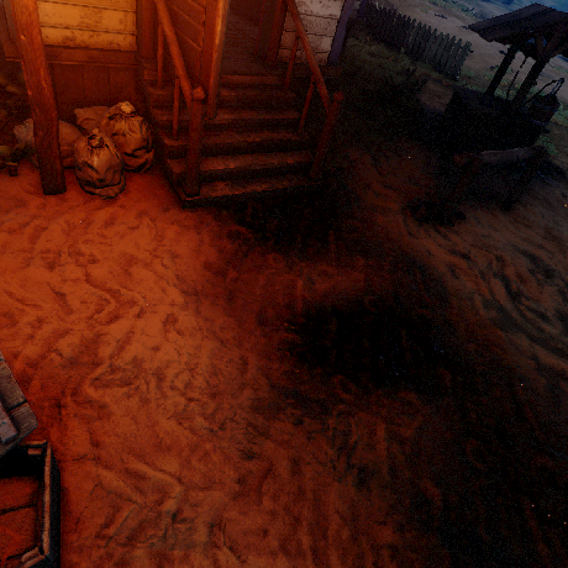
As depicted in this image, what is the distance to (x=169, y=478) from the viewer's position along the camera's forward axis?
2.22m

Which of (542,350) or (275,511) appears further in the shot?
(542,350)

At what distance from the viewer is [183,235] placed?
3.74m

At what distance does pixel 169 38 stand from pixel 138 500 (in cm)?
370

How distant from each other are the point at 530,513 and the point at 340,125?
19.0ft

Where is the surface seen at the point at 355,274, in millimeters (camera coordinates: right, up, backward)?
(695, 103, -3903)

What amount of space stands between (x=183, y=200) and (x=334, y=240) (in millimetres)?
1623

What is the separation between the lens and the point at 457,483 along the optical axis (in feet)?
8.63

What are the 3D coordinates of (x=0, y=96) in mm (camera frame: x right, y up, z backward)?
(-3592, 2380, -4826)

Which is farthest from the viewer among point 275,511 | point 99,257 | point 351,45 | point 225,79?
point 351,45

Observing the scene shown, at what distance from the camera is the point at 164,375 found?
8.72ft

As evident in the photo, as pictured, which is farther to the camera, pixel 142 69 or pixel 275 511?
pixel 142 69

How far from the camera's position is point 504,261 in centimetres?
475

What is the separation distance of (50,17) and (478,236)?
5.34 m

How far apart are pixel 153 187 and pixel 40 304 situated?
185 cm

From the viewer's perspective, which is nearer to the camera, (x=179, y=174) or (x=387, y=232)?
(x=179, y=174)

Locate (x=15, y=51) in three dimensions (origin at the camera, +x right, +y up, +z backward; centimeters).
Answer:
(-258, 224, -363)

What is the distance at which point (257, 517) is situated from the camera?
7.21ft

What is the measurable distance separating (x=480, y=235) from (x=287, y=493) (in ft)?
13.7

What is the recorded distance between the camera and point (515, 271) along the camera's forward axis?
4.61m

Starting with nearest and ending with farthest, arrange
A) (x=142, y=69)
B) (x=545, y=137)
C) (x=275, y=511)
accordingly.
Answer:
(x=275, y=511), (x=142, y=69), (x=545, y=137)

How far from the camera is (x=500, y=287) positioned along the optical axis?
14.1ft

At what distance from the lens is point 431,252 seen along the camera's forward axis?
453 cm
